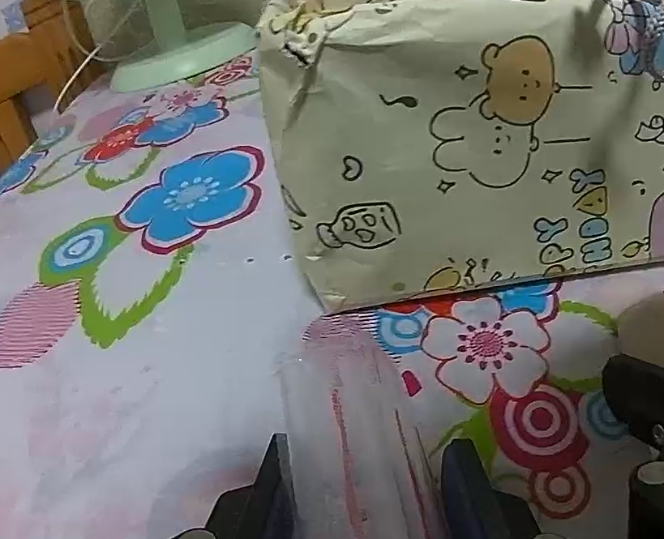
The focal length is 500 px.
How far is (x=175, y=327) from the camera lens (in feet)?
0.59

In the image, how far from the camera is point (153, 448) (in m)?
0.14

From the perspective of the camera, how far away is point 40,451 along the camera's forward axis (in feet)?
0.48

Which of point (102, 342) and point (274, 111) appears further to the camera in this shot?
point (102, 342)

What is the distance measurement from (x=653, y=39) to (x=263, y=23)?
10.0 cm

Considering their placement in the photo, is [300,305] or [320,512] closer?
[320,512]

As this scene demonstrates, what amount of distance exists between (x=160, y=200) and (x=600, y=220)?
215 millimetres

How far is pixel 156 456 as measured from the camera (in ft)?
0.46

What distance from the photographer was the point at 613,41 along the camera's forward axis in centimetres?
10.3

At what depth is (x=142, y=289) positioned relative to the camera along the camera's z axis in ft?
0.67

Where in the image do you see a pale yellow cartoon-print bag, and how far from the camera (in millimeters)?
(533,136), 123 millimeters

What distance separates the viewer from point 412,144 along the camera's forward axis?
0.404ft

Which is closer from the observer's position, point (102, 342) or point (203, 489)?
point (203, 489)

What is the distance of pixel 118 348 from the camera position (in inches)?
7.01

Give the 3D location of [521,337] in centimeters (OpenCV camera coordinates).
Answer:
(6.0, 2.1, 14.9)

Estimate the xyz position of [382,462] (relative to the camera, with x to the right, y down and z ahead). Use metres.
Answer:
(0.012, 0.047, 0.114)

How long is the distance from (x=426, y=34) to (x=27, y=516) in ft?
0.59

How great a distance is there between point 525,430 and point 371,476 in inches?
1.83
